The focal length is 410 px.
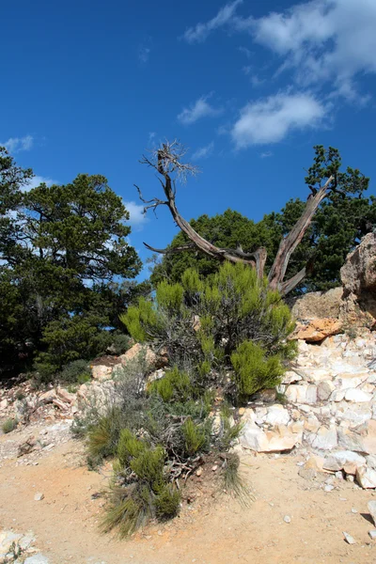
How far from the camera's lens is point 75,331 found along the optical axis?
44.5 feet

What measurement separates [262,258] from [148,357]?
4.80 metres

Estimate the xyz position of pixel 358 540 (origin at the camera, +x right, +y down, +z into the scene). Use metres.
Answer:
(1.77, 2.68, 4.30)

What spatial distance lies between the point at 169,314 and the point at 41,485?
153 inches

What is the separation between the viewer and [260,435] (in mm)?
6223

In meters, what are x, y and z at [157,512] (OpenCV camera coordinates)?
(-0.38, 2.86, 5.14)

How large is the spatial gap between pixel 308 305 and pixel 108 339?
670 cm

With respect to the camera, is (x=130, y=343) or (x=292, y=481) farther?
(x=130, y=343)

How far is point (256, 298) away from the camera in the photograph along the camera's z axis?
8336 mm

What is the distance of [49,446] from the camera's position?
8.46m

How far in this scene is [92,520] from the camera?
548 cm

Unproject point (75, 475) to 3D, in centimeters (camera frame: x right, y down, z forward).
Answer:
(-187, 321, 690)

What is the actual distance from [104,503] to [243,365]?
116 inches

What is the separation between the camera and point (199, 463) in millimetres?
5828

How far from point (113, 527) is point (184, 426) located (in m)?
1.52

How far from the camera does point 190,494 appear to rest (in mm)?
5430

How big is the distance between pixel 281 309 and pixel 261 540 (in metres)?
4.48

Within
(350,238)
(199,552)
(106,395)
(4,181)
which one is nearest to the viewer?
(199,552)

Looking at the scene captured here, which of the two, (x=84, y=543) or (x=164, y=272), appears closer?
(x=84, y=543)

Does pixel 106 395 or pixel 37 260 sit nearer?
pixel 106 395

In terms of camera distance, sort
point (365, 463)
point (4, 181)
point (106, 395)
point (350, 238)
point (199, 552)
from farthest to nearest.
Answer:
1. point (4, 181)
2. point (350, 238)
3. point (106, 395)
4. point (365, 463)
5. point (199, 552)

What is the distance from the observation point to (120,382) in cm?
784

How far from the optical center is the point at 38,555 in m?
4.79
